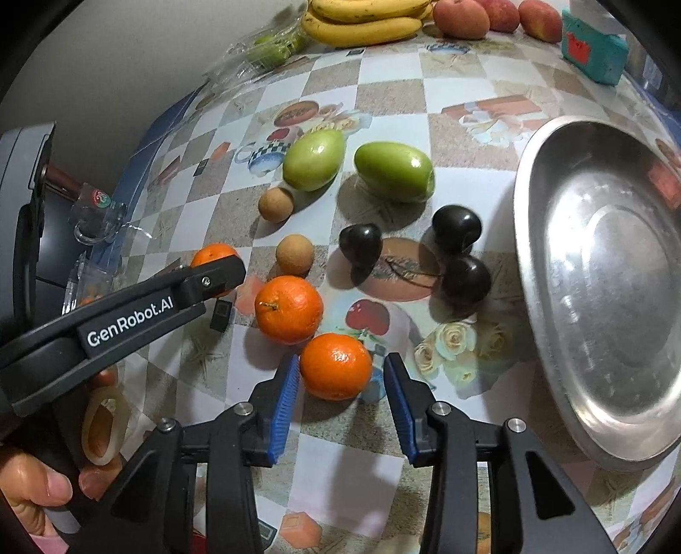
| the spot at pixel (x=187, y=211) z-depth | 25.0 cm. |
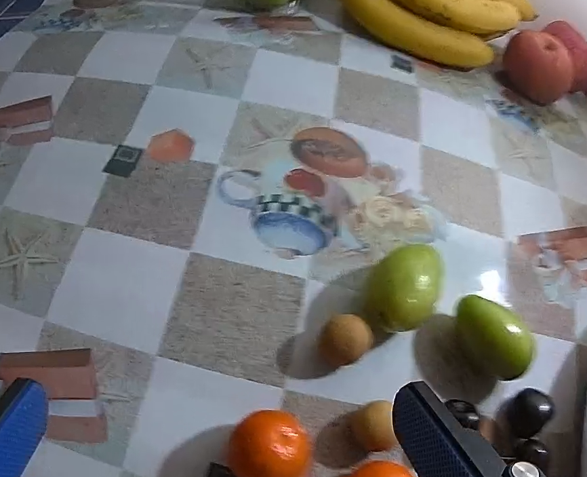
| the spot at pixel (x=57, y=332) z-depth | 19.2 cm. |
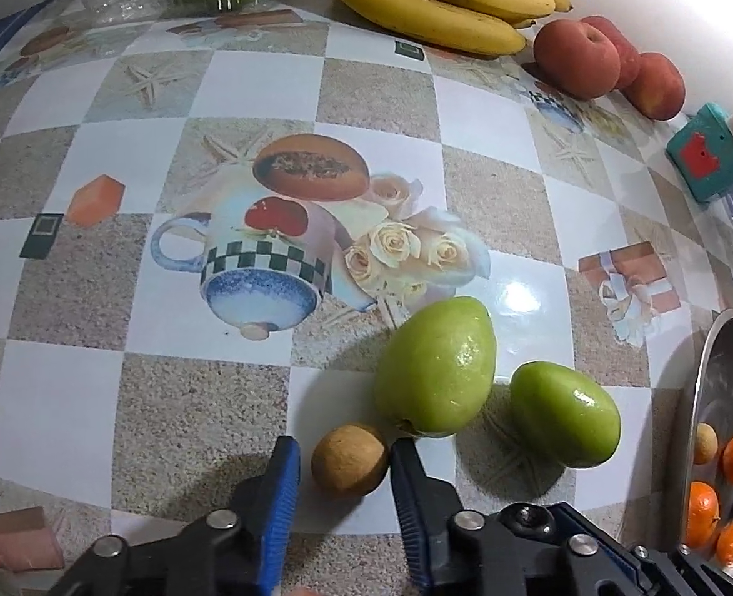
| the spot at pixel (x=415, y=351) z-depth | 11.8 cm. |
